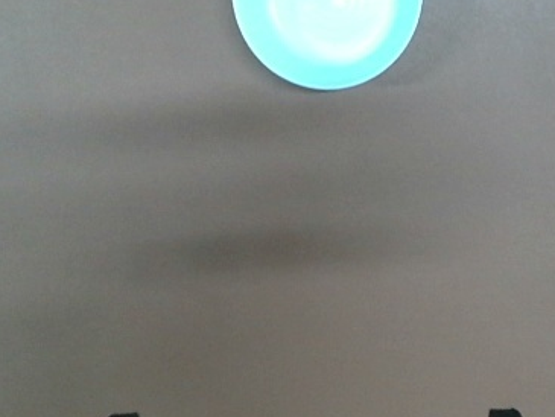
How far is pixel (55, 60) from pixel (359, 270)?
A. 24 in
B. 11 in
B. 11 in
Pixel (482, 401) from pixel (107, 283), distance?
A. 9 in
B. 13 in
B. 13 in
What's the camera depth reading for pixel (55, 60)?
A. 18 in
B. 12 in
A. 18 in
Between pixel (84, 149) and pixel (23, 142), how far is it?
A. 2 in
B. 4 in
A. 2 in
